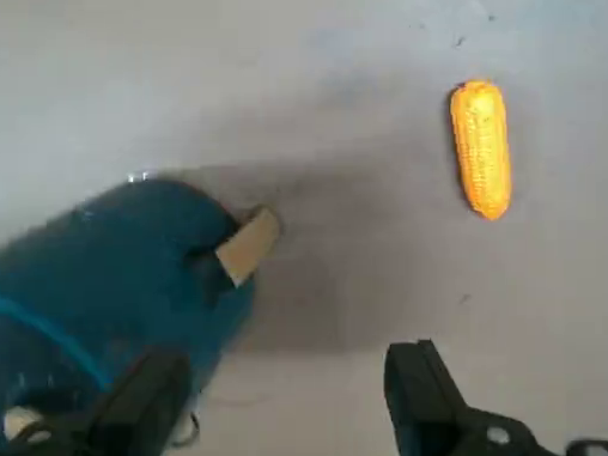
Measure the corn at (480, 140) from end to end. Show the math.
True size ~ 13.1 cm
Edge pixels: (475, 80), (488, 218)
Size in the image = sqrt((488 - 475)**2 + (218 - 80)**2) = 139 px
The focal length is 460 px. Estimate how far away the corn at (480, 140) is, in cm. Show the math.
Depth = focal length * true size / size in the image = 460 * 13.1 / 139 = 43.4 cm
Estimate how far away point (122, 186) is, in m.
0.508
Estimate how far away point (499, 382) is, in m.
0.530
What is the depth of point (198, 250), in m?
0.414
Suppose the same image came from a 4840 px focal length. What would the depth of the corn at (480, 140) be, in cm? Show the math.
Depth = focal length * true size / size in the image = 4840 * 13.1 / 139 = 456.1 cm
